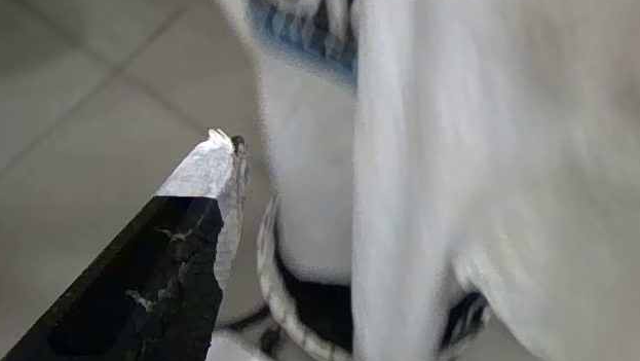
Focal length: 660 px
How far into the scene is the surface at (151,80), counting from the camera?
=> 4.9 feet
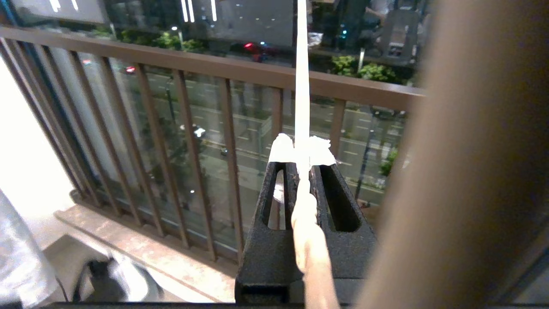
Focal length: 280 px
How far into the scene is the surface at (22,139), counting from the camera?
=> 3.6 feet
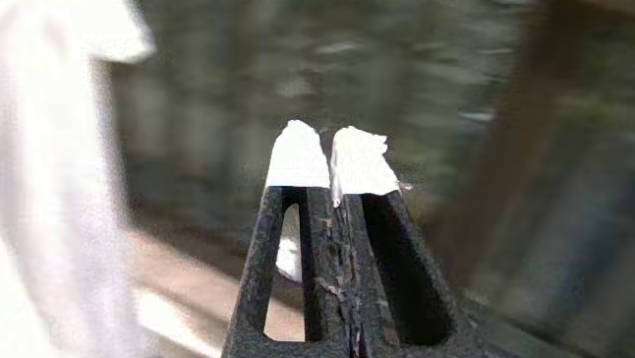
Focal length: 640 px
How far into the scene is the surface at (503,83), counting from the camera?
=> 2.7 feet
